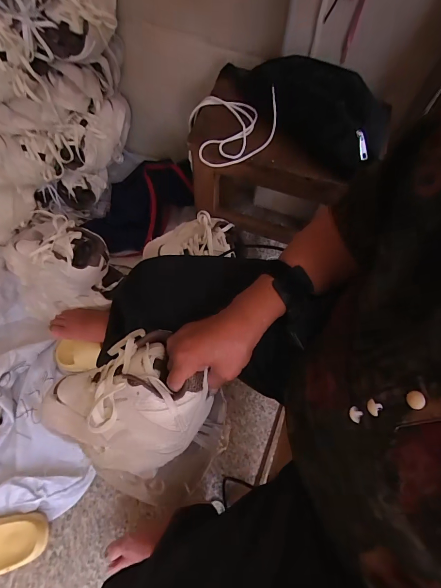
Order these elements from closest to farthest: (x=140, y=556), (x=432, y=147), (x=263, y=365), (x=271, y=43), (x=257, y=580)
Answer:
(x=432, y=147)
(x=257, y=580)
(x=263, y=365)
(x=140, y=556)
(x=271, y=43)

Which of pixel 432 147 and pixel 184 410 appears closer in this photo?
pixel 432 147

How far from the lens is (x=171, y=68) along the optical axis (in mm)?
799

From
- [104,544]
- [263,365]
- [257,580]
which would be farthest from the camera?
[104,544]

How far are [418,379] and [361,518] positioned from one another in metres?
0.151

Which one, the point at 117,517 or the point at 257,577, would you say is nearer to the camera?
the point at 257,577

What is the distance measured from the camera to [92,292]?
766 mm

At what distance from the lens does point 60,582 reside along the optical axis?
0.626 m

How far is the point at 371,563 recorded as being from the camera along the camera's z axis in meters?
0.276

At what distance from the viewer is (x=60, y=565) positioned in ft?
2.087

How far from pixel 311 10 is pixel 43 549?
1.074 meters

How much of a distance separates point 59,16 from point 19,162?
0.941 feet

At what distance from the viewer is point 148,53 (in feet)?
2.469

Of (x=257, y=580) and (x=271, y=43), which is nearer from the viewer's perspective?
(x=257, y=580)

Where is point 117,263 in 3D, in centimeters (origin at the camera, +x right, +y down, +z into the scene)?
(-28.5, -8.4, 89.6)

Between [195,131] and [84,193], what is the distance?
45.0cm

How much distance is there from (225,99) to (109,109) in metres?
0.377

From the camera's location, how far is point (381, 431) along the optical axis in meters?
0.210

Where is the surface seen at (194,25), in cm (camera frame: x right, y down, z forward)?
(-5.3, -53.4, 64.6)

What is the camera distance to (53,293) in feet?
2.436

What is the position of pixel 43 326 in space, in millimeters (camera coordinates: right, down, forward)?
(-457, 85, 839)

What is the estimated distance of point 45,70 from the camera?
67.2 cm

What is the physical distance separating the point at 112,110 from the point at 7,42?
260 millimetres
